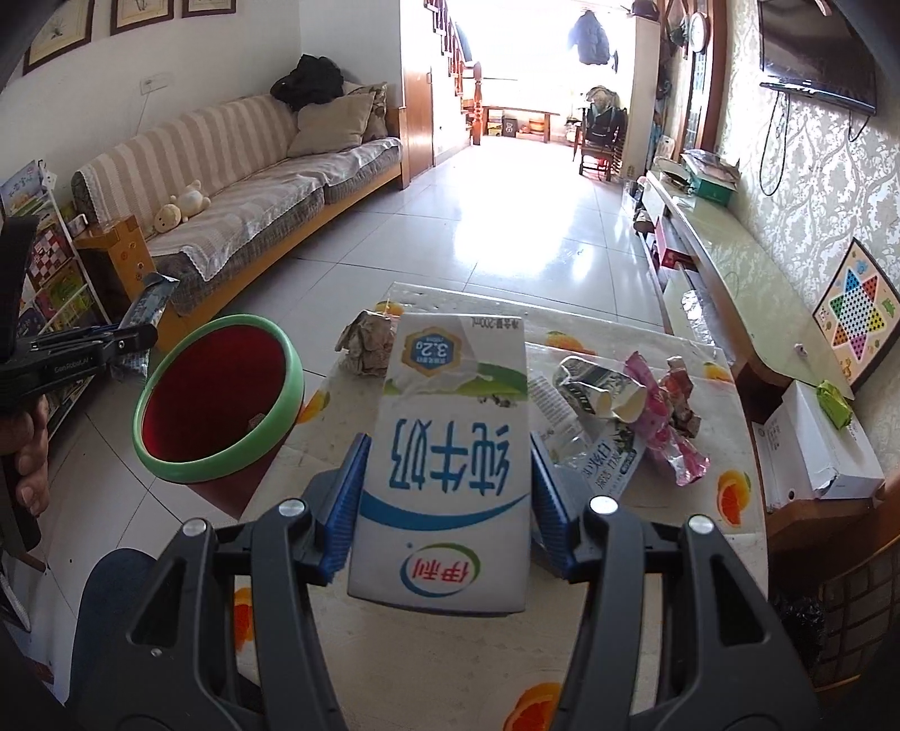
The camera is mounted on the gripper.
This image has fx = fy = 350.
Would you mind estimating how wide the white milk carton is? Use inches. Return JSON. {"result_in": 1.9}
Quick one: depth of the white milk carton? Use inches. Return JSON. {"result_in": 3.4}
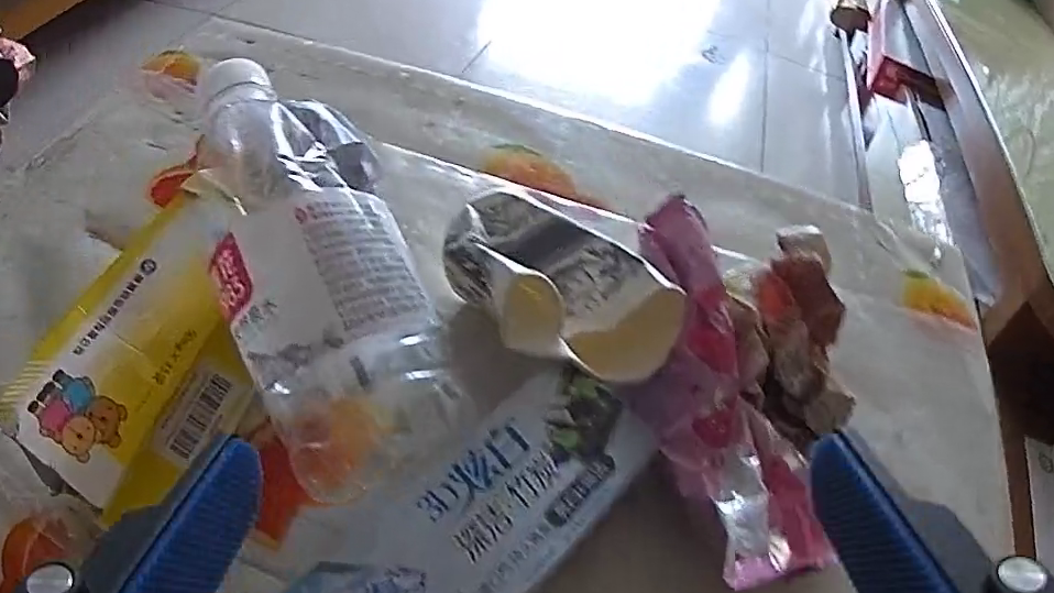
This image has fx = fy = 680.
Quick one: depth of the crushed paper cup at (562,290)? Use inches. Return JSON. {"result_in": 9.2}
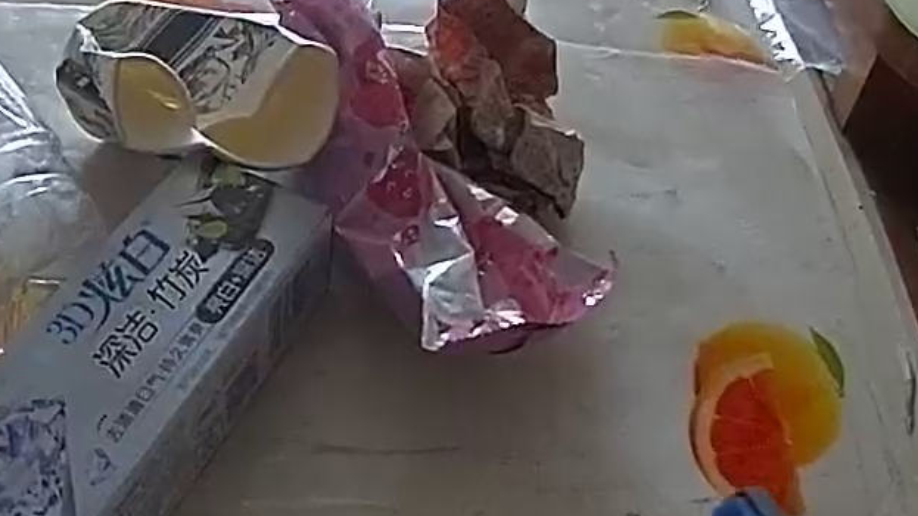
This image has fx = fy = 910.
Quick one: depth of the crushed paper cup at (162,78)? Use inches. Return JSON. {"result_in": 9.6}
